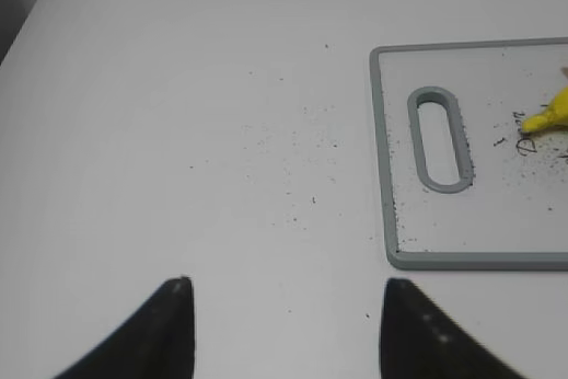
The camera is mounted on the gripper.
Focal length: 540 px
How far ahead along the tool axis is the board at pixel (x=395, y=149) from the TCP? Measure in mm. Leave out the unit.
306

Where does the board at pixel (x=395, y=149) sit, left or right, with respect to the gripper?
right

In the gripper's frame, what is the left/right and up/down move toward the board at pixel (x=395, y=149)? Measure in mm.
right by 89; down by 57

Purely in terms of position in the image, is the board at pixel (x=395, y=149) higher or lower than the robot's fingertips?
higher

